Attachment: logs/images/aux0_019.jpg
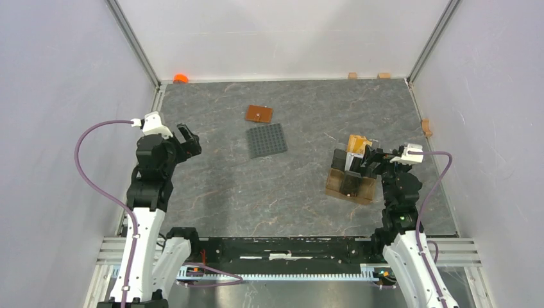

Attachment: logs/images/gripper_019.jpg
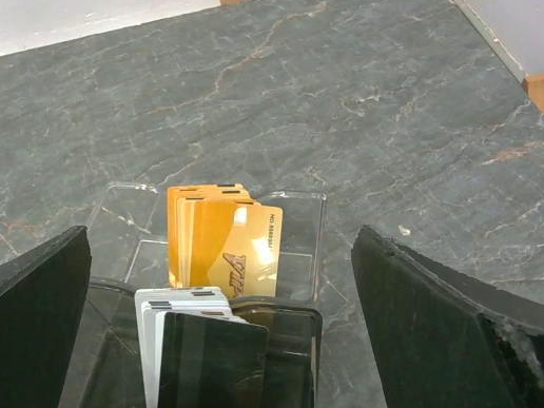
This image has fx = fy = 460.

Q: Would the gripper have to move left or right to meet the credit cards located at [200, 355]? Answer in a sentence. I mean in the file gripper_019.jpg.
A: For alignment with the credit cards located at [200, 355], the direction of travel is left.
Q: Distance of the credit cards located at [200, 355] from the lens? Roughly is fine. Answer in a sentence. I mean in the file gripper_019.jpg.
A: Looking through the camera, the credit cards located at [200, 355] is about 10 inches away.
